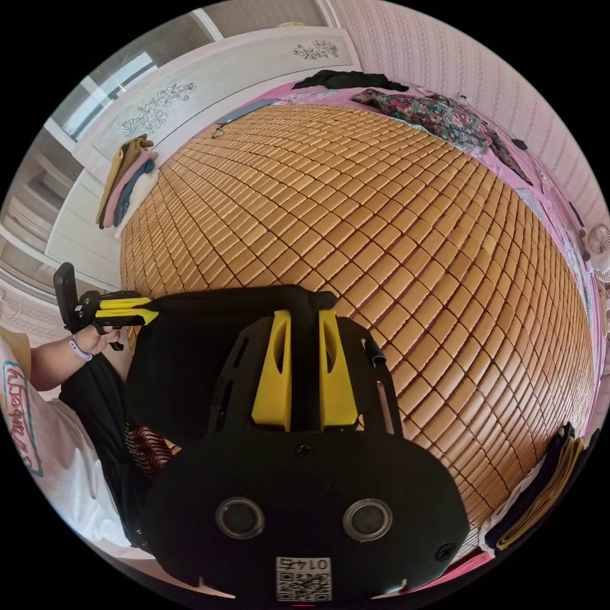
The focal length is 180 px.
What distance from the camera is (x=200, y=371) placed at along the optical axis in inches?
7.01

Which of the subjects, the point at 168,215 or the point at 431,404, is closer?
the point at 431,404

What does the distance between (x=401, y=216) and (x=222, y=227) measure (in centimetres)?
24.6

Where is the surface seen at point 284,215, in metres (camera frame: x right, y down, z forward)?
(-0.029, -0.127, 0.215)

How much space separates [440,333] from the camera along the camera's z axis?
0.147 metres

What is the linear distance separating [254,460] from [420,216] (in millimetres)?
265

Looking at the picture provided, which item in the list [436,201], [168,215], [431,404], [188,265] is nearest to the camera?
[431,404]

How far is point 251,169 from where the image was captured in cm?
25.9

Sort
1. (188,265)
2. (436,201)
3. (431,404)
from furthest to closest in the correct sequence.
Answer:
1. (188,265)
2. (436,201)
3. (431,404)

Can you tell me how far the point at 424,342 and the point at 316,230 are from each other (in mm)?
169

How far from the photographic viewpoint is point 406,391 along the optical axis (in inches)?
5.57

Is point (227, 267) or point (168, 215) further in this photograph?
point (168, 215)

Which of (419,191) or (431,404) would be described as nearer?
(431,404)

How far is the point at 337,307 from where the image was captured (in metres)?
0.175

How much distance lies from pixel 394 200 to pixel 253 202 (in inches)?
7.96

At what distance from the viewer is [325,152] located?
9.39 inches

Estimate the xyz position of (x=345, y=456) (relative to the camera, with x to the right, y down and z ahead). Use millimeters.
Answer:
(12, 43, 42)

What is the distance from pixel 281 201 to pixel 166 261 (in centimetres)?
21.8

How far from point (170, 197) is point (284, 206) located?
14.26 inches

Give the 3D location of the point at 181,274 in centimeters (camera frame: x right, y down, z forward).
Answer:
(-18.8, -5.6, 22.7)

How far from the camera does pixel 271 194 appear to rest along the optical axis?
23.0 centimetres

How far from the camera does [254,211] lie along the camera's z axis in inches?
8.90

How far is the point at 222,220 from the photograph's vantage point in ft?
0.773
